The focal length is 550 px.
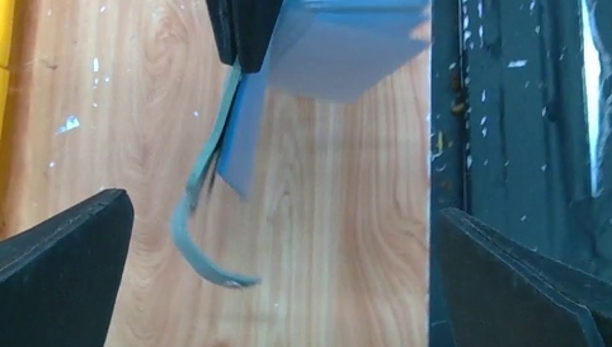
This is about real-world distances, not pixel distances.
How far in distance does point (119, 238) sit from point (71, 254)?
3.6 centimetres

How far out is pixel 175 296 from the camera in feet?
1.06

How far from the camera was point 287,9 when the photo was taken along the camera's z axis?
201 millimetres

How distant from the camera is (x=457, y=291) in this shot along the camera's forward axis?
0.13 metres

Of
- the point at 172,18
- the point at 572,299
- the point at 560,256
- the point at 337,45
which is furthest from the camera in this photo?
the point at 172,18

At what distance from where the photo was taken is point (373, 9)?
0.22m

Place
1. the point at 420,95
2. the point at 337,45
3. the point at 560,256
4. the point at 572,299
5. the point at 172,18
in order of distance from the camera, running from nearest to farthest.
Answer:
the point at 572,299, the point at 337,45, the point at 560,256, the point at 420,95, the point at 172,18

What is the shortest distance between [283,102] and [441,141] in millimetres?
93

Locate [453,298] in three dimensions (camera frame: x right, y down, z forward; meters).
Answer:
(0.035, 0.030, 0.135)

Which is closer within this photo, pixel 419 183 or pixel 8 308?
pixel 8 308

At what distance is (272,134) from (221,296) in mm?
99

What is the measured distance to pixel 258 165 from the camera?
322mm

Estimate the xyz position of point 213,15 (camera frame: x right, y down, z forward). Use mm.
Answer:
(-29, -49, 168)

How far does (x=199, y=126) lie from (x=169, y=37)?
0.204ft

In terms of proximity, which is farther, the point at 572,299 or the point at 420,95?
the point at 420,95

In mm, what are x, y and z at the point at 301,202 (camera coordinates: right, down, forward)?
(-3, 16, 316)

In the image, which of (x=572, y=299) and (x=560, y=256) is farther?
(x=560, y=256)

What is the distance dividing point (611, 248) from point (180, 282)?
0.23 m

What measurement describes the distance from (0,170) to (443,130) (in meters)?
0.28

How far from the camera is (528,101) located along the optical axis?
0.30m

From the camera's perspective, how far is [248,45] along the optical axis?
0.17 metres

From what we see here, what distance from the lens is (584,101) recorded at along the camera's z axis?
29.5 centimetres

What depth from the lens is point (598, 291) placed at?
9.2 cm
